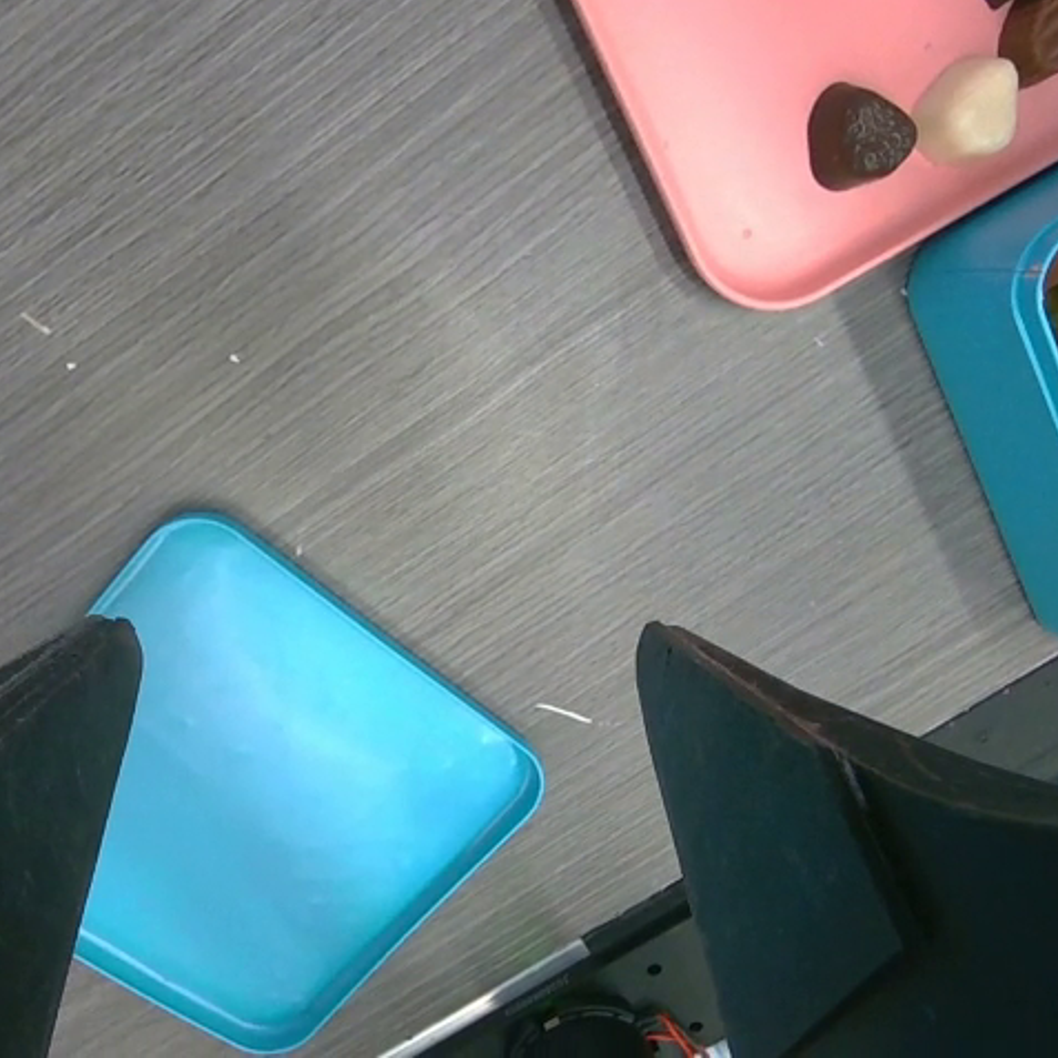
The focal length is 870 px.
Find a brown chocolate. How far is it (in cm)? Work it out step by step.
Position in the image: (859, 131)
Endpoints: (810, 113), (895, 169)
Span in pixels = √((895 - 810)² + (169 - 113)²) = 102 px
Real span ≈ 3.3 cm
Distance from the camera = focal length × real span / span in pixels = 870 × 3.3 / 102 = 28.1 cm
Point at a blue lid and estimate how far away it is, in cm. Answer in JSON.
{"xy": [311, 790], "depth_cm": 34.9}
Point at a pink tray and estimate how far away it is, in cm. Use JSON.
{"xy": [717, 72], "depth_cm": 28.1}
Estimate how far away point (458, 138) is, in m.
0.284
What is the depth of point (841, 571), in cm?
33.9
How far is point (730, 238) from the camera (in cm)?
29.7
